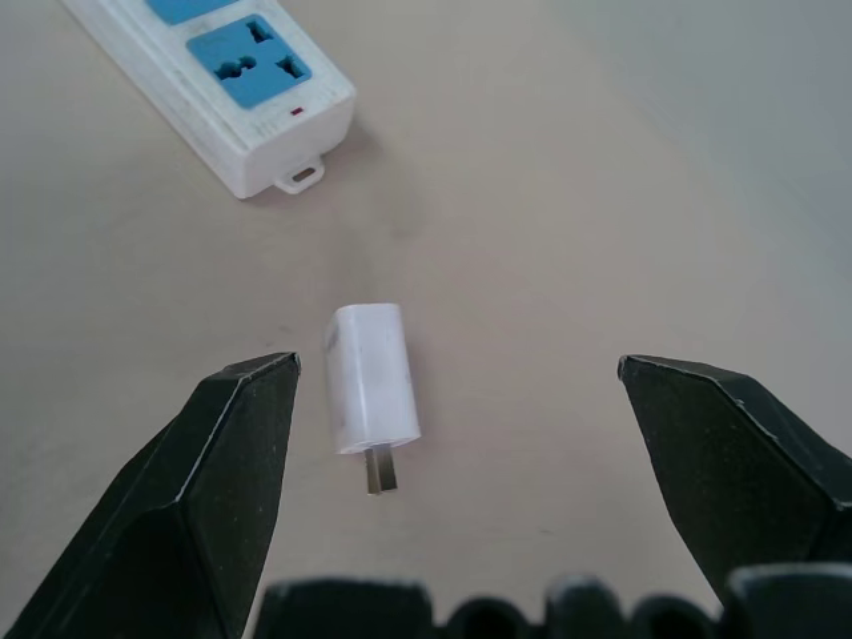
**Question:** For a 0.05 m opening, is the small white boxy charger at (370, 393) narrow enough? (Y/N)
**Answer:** Y

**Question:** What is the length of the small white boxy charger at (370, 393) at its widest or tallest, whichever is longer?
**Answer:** roughly 0.063 m

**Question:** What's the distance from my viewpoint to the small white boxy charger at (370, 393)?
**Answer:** roughly 0.172 m

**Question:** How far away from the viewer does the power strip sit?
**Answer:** roughly 0.188 m

